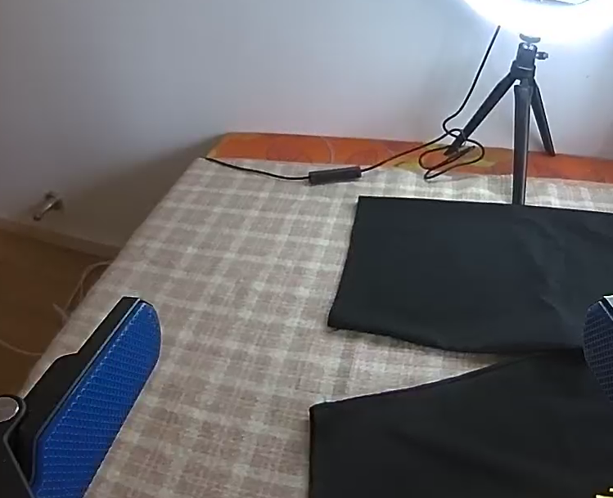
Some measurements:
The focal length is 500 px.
- Let me know the depth of the surface at x=114, y=357.
A: 24.1 centimeters
B: 9.5 centimeters
C: 15.2 centimeters
- B
- What distance separates the surface at x=135, y=415 from the camera?
A: 38.8 centimeters
B: 103.9 centimeters
C: 170.2 centimeters
D: 63.5 centimeters
- A
- I'd like to know the distance between the surface at x=477, y=320 and the surface at x=576, y=171.
A: 56.0 centimeters
B: 33.2 centimeters
- B
- Please report the distance between the lens and the surface at x=354, y=38.
A: 200.6 centimeters
B: 113.0 centimeters
C: 356.2 centimeters
D: 63.6 centimeters
- D
- Looking at this photo, is the surface at x=477, y=320 or the surface at x=576, y=171 farther from where the picture was taken?
A: the surface at x=477, y=320
B: the surface at x=576, y=171
- B
- camera to the surface at x=453, y=276 distance pls
A: 82.0 centimeters
B: 241.5 centimeters
C: 47.8 centimeters
D: 140.7 centimeters
- C
- Could you tell me how far apart the surface at x=453, y=276 and the surface at x=69, y=327 really are?
A: 18.2 centimeters
B: 38.4 centimeters
- B
